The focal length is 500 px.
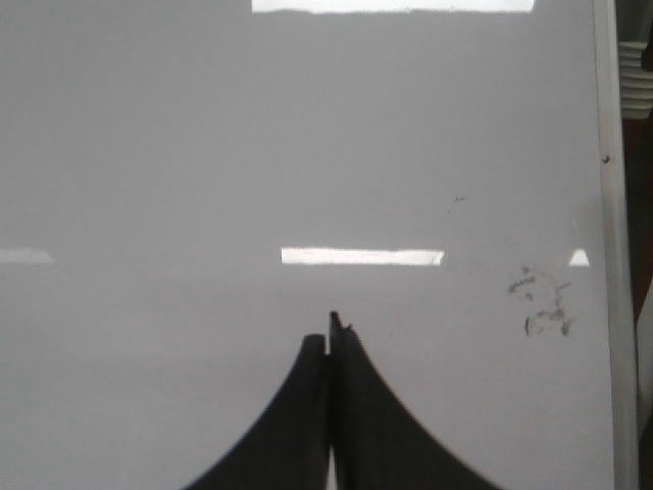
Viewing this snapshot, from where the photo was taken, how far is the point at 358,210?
1.370 feet

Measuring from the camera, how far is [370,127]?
42.2 cm

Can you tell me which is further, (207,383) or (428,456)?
(207,383)

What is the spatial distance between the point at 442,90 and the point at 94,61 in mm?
294

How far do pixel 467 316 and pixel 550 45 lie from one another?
0.24m

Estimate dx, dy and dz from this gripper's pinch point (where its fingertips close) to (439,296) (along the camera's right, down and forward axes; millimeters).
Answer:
(92, 20, 296)

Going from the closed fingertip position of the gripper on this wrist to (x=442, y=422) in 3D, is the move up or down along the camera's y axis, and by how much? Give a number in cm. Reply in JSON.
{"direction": "down", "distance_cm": 11.9}

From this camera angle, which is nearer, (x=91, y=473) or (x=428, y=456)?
(x=428, y=456)

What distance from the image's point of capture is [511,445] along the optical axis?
0.40 m

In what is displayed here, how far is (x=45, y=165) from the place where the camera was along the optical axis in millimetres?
421

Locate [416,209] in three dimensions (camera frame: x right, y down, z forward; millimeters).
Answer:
(78, -20, 417)

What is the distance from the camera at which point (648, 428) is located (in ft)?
1.31

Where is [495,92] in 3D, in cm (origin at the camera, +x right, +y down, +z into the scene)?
(14.4, -11.8, 42.4)

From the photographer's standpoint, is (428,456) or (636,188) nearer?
(428,456)

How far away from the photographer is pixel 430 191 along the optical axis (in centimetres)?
41.8

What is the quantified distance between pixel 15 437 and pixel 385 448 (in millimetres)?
445

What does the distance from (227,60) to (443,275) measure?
25.5cm

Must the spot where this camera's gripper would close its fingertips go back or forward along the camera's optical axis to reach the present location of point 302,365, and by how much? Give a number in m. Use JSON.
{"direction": "back", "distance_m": 0.021}

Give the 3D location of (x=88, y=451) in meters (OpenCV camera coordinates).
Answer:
(-0.188, 0.175, 0.406)

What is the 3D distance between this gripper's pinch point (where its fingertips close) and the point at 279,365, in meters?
0.30

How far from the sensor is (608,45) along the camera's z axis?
1.386 feet

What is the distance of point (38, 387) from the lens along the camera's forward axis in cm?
41.0

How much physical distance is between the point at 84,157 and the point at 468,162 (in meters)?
0.32

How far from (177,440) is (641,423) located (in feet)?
1.21

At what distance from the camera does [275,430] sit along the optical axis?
75 millimetres
